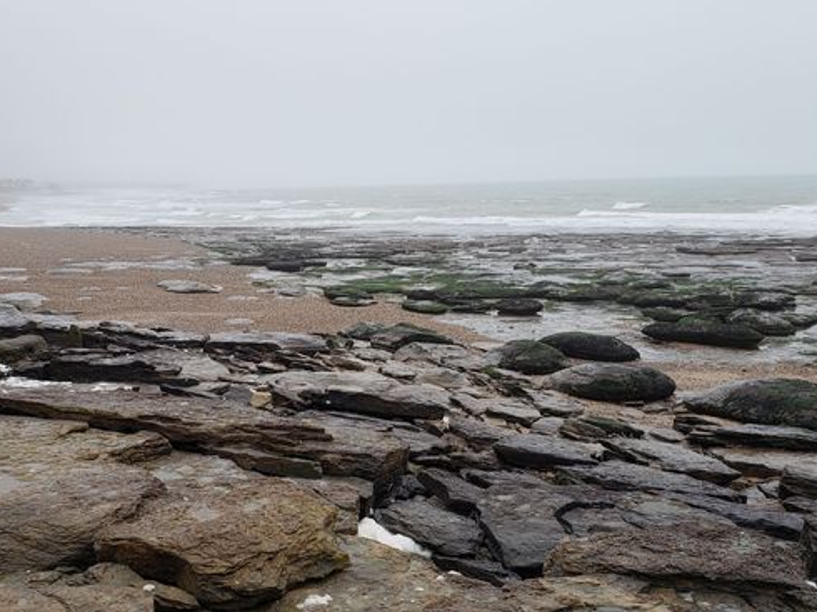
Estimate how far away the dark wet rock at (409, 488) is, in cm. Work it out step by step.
Edges: (396, 490), (427, 490)
Physical size ≈ 26.8 cm
Size in the image = 427 − 396 = 31 px
Focal length ≈ 760 px
Distance = focal length × physical size ÷ size in the image = 760 × 26.8 ÷ 31 = 657.0 cm
